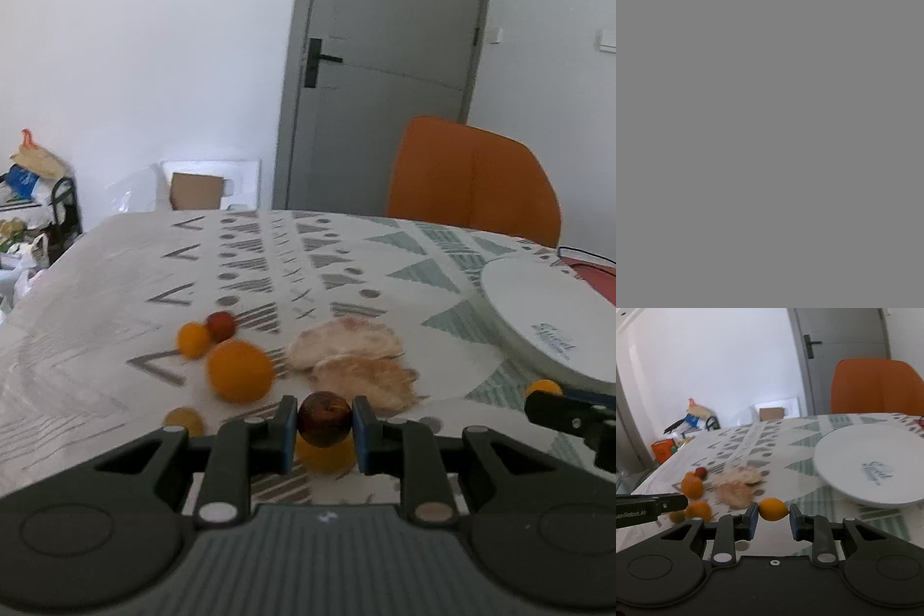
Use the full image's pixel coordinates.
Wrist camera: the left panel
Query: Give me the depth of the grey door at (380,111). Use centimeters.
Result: 148.5 cm
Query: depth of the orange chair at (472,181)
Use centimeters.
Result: 76.6 cm
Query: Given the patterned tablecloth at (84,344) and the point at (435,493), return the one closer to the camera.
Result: the point at (435,493)
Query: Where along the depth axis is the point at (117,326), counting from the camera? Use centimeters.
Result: 26.9 cm
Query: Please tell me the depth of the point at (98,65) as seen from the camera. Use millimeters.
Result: 1192 mm
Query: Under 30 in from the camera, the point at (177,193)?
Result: nope
